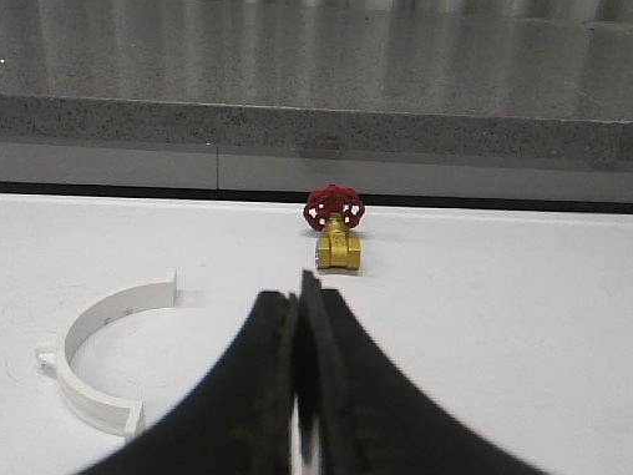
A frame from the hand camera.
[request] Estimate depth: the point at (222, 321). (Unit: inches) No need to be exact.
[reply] Close to 17 inches.
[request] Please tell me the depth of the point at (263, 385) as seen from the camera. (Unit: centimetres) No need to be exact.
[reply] 9 centimetres, roughly.
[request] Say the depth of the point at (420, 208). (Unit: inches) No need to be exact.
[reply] Close to 23 inches.
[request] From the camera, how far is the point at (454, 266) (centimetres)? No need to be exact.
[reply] That's 51 centimetres.
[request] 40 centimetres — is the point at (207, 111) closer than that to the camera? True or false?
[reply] False.
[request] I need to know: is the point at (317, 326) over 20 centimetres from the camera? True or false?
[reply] False.
